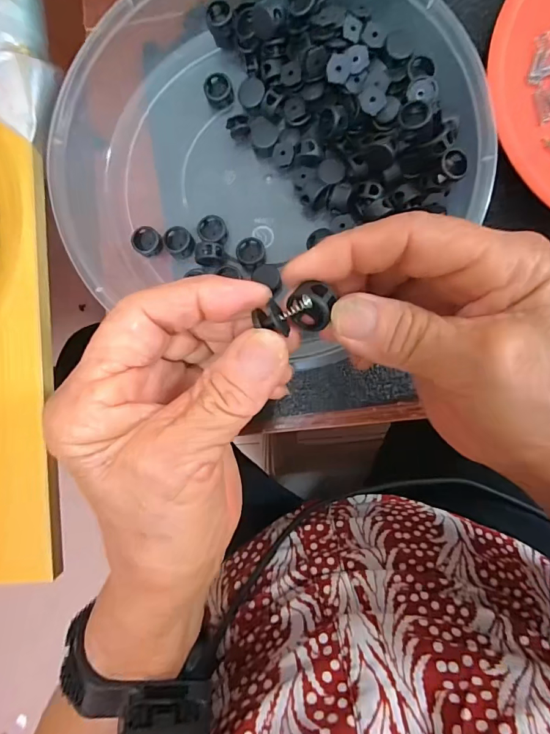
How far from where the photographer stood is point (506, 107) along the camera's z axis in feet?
0.692

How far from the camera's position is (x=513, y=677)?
205 millimetres

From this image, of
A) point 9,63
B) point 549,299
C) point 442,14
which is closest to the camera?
point 549,299

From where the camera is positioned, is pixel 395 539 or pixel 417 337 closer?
pixel 417 337

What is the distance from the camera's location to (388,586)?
0.870 feet

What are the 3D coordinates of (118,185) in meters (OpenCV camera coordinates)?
(-0.101, -0.118, 0.254)

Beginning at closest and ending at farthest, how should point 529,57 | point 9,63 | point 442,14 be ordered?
point 442,14, point 529,57, point 9,63

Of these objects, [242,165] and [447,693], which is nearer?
[447,693]

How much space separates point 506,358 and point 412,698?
18.5 centimetres

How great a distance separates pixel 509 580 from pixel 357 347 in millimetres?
238

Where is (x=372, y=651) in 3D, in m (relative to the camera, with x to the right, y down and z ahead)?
(0.053, 0.153, 0.226)

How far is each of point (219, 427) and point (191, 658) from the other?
0.142 meters

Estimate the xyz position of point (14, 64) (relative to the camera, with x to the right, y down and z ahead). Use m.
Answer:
(-0.181, -0.210, 0.269)

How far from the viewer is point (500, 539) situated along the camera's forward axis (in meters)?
0.309

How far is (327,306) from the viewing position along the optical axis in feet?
0.458

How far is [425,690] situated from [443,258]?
0.699 ft

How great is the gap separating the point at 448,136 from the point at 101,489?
0.733 ft

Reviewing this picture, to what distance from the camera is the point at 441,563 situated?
0.280 metres

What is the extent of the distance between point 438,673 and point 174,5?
434 mm

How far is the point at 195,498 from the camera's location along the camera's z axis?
0.433ft

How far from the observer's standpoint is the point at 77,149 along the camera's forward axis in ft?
0.858

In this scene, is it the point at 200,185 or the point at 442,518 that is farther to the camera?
the point at 442,518

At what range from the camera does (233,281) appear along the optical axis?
0.443ft
